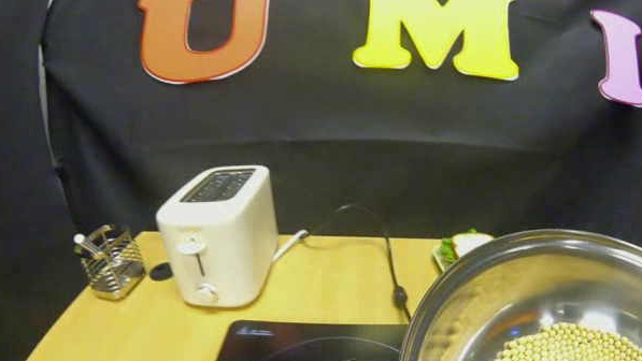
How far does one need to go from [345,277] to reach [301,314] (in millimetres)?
115

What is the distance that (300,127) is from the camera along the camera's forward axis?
674 mm

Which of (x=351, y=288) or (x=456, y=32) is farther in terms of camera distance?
(x=456, y=32)

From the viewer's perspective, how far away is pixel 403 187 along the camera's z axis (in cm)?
69.5

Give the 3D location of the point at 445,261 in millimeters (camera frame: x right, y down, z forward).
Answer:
(208, 150, 531)

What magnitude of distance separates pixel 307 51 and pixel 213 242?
1.488ft

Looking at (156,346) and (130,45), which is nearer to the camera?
(156,346)

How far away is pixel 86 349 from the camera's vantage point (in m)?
0.327

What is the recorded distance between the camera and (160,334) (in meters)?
0.372

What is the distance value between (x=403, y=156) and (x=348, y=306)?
0.373 meters

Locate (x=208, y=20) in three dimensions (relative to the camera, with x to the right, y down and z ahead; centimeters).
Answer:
(-24.0, -38.7, 61.9)

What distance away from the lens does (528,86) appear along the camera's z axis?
605 millimetres

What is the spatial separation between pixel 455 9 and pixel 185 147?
0.626m

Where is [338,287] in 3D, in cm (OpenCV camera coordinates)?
(2.4, 17.9, 48.5)

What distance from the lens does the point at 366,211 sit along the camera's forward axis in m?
0.710

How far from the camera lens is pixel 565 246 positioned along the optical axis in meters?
0.185

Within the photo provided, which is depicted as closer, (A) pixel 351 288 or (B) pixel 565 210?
(A) pixel 351 288

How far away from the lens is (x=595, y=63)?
551 millimetres

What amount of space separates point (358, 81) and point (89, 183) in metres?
0.636

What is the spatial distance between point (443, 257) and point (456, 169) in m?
0.235

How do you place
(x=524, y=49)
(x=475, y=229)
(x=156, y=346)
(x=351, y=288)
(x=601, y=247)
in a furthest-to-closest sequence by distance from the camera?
(x=475, y=229), (x=524, y=49), (x=351, y=288), (x=156, y=346), (x=601, y=247)

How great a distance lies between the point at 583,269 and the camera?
183mm

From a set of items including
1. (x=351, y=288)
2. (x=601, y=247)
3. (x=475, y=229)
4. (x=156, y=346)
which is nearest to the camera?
(x=601, y=247)
